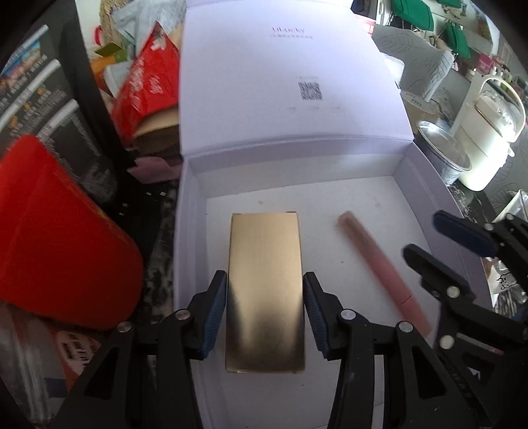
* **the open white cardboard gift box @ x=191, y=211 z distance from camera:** 5.4 inches.
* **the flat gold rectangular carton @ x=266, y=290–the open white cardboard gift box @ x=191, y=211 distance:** 3.1 inches.
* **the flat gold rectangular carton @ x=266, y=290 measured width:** 1.5 inches.
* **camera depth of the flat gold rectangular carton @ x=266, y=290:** 3.8 inches.
